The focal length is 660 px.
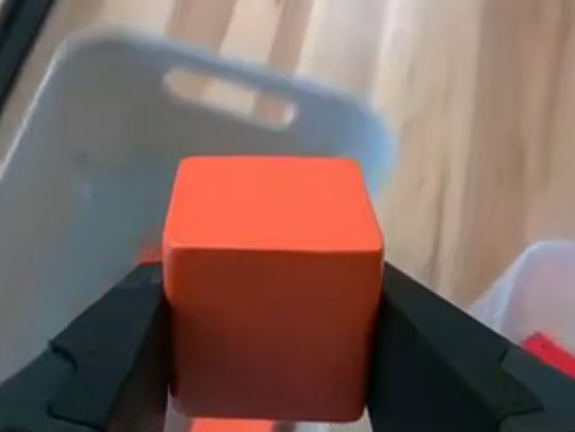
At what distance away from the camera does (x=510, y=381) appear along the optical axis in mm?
72

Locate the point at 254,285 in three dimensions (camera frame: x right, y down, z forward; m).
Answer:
(-0.004, 0.009, 0.087)

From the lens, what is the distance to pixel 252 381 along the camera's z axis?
9.3cm

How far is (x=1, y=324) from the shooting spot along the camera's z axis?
26.9cm

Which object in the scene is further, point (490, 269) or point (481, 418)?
point (490, 269)

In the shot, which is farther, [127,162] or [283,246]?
[127,162]

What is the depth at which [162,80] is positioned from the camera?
28.7 cm

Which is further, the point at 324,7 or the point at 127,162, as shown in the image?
the point at 324,7

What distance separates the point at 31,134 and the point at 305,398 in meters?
0.189

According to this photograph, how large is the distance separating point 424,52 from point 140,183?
190mm

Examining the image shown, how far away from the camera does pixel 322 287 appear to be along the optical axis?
88 millimetres

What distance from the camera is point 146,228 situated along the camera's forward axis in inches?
12.32

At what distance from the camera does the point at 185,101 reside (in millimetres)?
295

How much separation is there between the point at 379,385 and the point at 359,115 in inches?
7.64

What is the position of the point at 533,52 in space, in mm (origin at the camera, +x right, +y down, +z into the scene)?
(147, -100, 418)

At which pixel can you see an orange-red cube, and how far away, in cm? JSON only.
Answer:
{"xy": [273, 281], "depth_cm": 8.7}

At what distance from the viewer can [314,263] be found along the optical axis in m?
0.086
